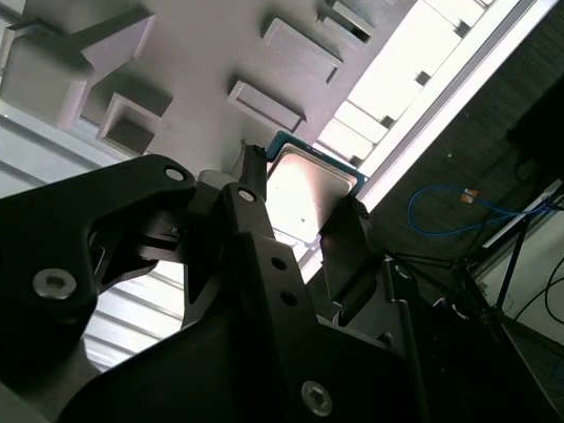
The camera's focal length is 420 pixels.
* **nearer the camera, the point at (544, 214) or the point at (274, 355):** The point at (274, 355)
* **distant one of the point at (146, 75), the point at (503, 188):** The point at (503, 188)
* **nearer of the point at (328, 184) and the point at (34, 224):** The point at (34, 224)
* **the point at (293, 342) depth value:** 2.9 inches
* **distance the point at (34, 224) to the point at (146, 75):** 9.8 inches
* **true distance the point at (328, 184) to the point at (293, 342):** 3.5 inches
